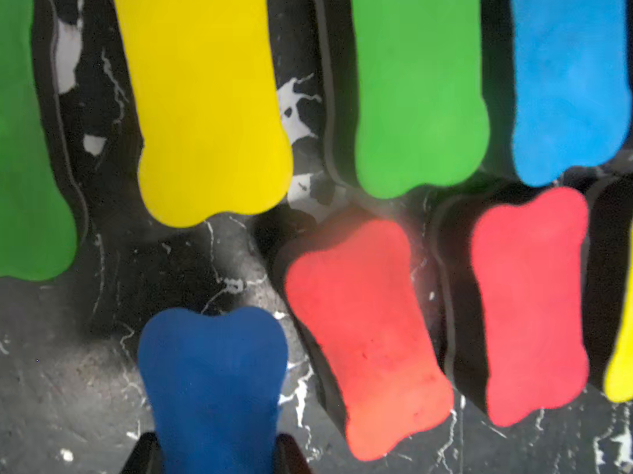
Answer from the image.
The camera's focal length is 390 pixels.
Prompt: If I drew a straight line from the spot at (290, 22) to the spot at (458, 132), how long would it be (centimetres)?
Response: Straight line: 5.3 cm.

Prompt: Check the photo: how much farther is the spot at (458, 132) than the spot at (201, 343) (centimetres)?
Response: The spot at (458, 132) is farther by 3.3 cm.

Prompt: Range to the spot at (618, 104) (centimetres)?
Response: 13.5 cm or so.

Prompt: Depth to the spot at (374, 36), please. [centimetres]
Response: The spot at (374, 36) sits about 9.9 cm away.

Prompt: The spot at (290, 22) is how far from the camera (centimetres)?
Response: It's 10.9 cm away.

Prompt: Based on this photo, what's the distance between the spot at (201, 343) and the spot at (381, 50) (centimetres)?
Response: ~7.8 cm

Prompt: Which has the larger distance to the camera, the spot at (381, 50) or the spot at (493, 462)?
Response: That would be the spot at (493, 462).

